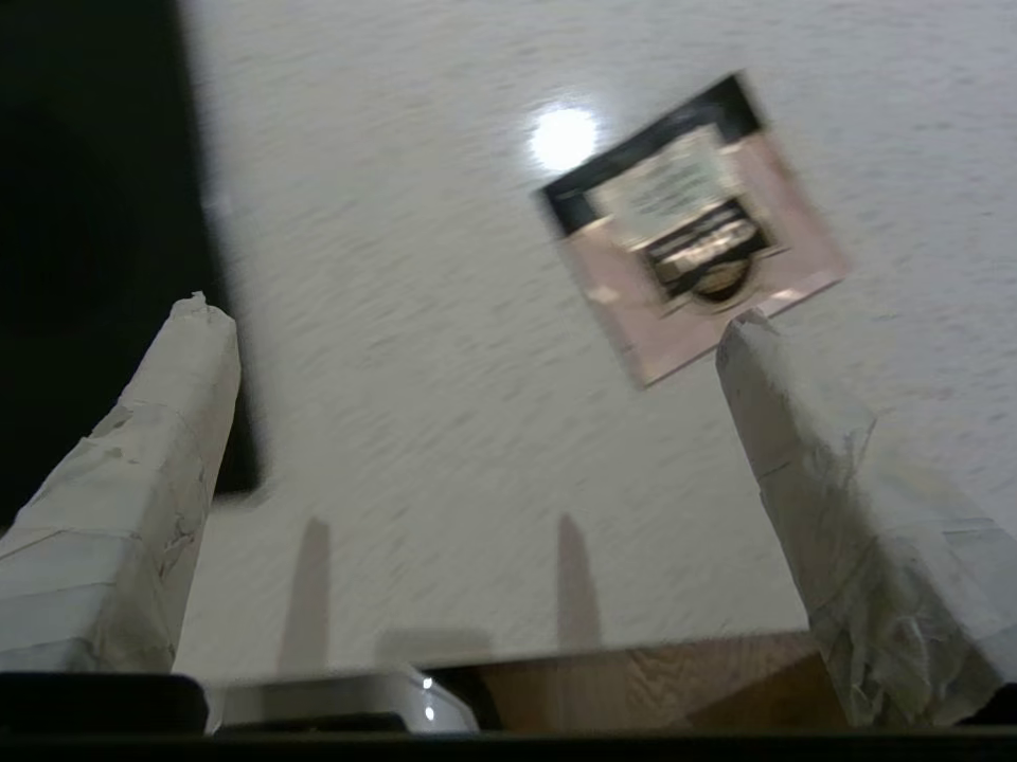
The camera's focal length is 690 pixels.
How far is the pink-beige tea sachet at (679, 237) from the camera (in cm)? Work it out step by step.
Physical size ~ 9.4 cm
Edges: (583, 294), (794, 171)
Apparent size = sqrt((794 - 583)**2 + (294 - 171)**2) = 244 px
Depth = focal length * physical size / apparent size = 690 * 9.4 / 244 = 26.6 cm
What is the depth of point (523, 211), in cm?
27.6
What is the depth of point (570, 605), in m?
0.276
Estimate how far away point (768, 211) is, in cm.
26.7
